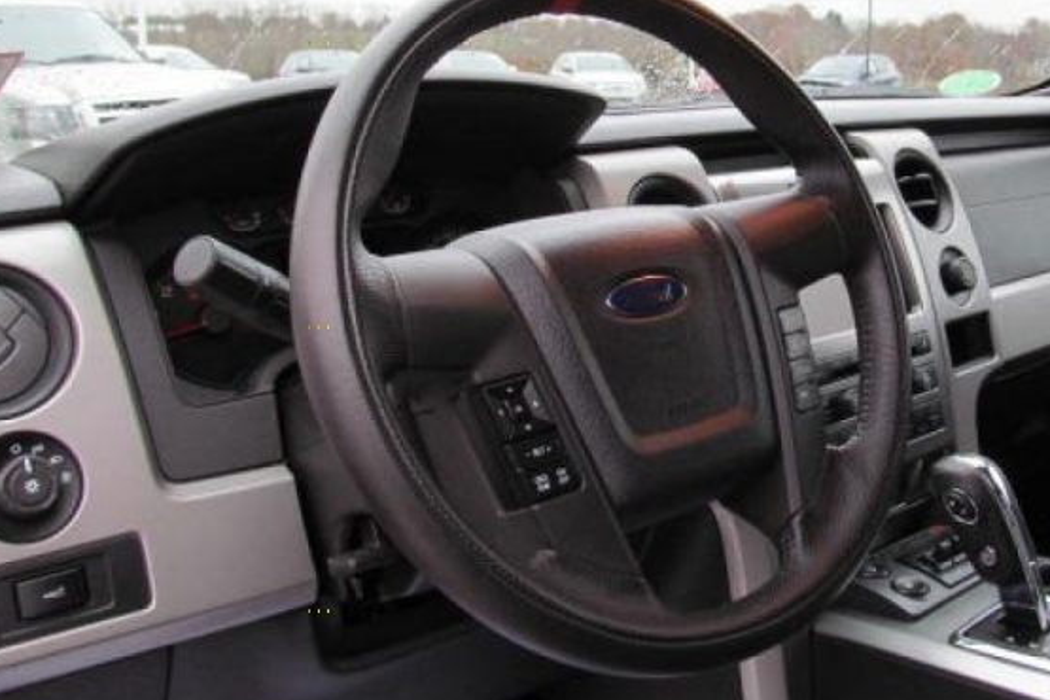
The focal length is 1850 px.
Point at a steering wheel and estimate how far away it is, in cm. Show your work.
Location: (598, 358)
Opposite edges: (371, 46), (803, 625)
Apparent size = √((803 - 371)² + (625 - 46)²) = 722 px
True size ≈ 41.1 cm
Depth = focal length · true size / apparent size = 1850 · 41.1 / 722 = 105.3 cm
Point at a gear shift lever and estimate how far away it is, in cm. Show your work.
Location: (994, 538)
Opposite edges: (952, 456), (1041, 634)
Apparent size = √((1041 - 952)² + (634 - 456)²) = 199 px
True size ≈ 14.2 cm
Depth = focal length · true size / apparent size = 1850 · 14.2 / 199 = 132.0 cm
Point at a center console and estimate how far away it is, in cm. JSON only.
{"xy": [1020, 642], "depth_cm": 130.9}
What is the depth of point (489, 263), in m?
1.06
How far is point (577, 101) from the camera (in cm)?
132.3
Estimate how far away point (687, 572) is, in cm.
125.4
